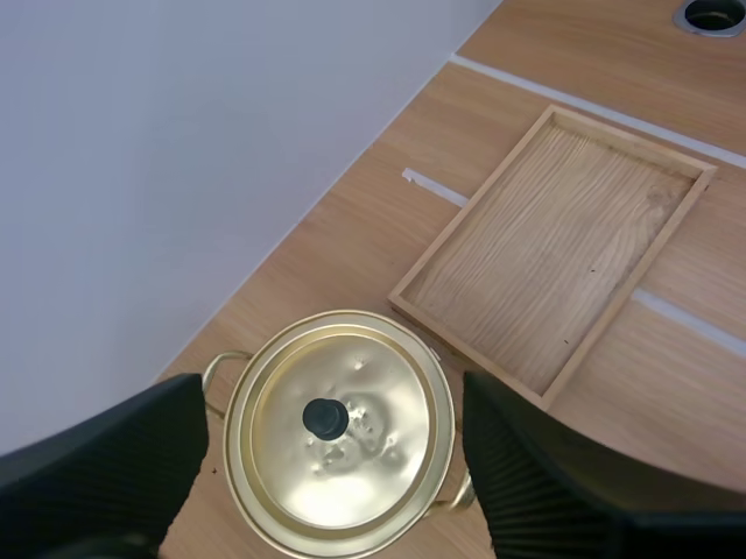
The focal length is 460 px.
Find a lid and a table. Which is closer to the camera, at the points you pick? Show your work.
Lid: at (373, 448), depth ≈ 30.6 cm
Table: at (688, 349), depth ≈ 35.3 cm
Depths: 30.6 < 35.3
Answer: lid
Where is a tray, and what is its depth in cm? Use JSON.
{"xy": [560, 249], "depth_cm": 40.4}
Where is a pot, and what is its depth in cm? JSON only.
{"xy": [238, 448], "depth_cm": 32.9}
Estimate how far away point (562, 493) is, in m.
0.064
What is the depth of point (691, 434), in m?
0.329
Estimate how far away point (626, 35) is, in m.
0.500
